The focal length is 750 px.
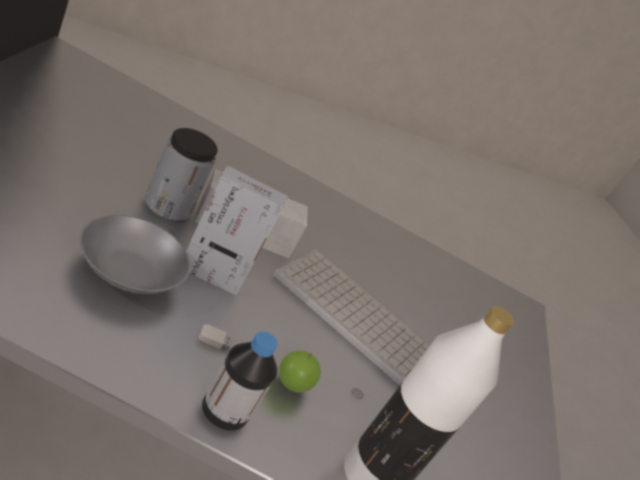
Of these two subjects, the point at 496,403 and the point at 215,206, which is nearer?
the point at 215,206

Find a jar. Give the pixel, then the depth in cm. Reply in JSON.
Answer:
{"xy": [181, 174], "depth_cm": 118.7}

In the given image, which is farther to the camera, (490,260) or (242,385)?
(490,260)

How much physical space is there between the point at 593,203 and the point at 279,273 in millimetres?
3447

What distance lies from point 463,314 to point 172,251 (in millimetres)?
593

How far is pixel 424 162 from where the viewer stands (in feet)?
11.845

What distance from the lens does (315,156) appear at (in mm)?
3127

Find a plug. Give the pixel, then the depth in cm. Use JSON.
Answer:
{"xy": [215, 337], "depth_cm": 105.9}

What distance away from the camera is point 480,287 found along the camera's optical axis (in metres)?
1.549

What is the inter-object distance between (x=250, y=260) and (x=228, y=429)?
276 millimetres

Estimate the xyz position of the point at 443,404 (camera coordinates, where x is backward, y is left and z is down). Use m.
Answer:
(-0.872, -0.144, 0.191)

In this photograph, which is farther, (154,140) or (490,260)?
(490,260)

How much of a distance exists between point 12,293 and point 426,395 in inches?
21.33

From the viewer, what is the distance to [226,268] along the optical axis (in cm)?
114.6

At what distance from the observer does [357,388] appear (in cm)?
112.7

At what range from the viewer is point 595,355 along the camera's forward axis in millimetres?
2893

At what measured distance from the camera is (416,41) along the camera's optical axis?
3.506 meters

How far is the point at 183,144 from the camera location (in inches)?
46.23

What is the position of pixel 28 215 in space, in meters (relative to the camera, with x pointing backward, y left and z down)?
(-1.096, 0.426, -0.036)
